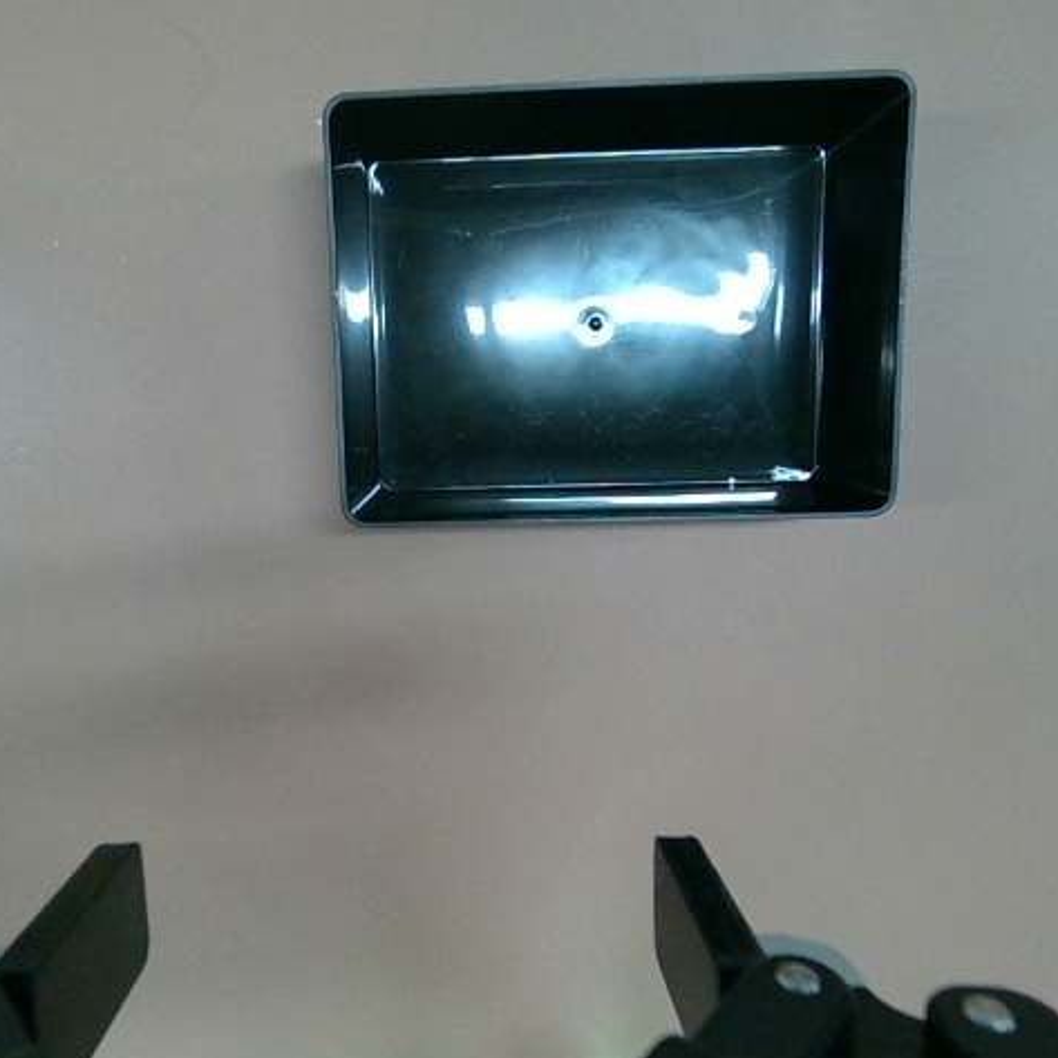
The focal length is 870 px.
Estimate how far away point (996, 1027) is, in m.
0.092
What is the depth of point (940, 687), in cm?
60.9
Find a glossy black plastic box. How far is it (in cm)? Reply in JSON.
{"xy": [866, 294], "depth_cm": 52.4}
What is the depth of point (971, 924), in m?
0.641
